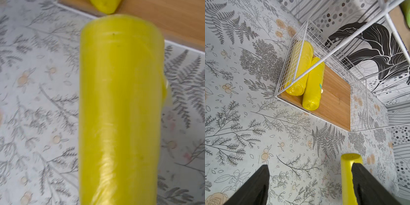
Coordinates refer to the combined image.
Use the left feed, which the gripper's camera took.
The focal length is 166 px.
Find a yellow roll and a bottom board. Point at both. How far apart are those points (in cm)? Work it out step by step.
Yellow roll: at (120, 125), depth ≈ 7.0 cm
Bottom board: at (201, 6), depth ≈ 21.6 cm
Difference in the image plane ≈ 17.9 cm
Depth difference = 21.6 − 7.0 = 14.6 cm
Total distance = √(difference in the image plane² + depth difference²) = √(17.9² + 14.6²) = 23.1 cm
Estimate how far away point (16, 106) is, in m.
0.214
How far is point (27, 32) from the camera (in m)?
0.243
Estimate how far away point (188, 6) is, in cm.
21.8
